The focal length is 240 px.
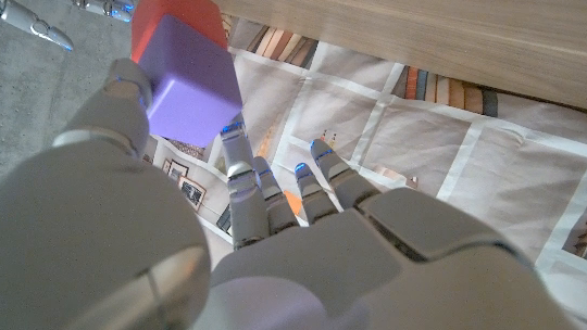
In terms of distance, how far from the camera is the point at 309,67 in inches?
23.05

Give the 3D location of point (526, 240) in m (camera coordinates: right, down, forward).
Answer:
(0.370, 0.111, 0.408)

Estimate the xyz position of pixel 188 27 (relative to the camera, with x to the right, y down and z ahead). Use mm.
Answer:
(-56, -67, 128)

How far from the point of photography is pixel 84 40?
0.70 m

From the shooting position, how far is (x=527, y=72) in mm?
360

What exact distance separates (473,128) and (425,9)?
22.3cm

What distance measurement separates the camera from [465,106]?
44.9cm

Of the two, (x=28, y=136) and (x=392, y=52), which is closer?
(x=392, y=52)

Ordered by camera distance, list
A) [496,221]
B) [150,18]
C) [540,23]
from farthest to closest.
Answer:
[496,221], [540,23], [150,18]

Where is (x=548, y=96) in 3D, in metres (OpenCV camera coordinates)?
(0.386, -0.096, 0.396)

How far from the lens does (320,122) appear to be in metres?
0.57

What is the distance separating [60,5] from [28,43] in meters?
0.13

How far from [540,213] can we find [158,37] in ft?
1.81

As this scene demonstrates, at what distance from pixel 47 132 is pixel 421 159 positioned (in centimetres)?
100.6

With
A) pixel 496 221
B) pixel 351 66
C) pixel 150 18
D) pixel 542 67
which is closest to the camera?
pixel 150 18

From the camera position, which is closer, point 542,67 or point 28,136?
point 542,67

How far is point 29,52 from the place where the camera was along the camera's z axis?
0.61m

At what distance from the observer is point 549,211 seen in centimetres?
39.9

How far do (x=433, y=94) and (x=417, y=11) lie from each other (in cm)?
19.2

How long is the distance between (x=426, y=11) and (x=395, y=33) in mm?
83

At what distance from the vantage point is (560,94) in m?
0.38

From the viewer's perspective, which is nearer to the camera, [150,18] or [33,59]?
[150,18]

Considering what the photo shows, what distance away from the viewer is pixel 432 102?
47.4 centimetres
